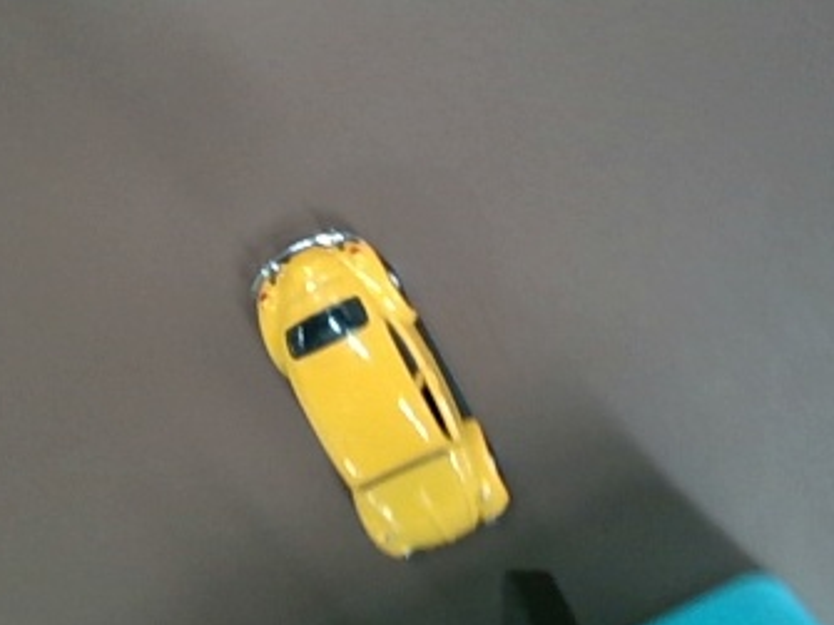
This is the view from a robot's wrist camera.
the car at pixel (379, 424) distance to camera:
291 mm.
the car at pixel (379, 424) offset left or right:
Right by 38 mm.
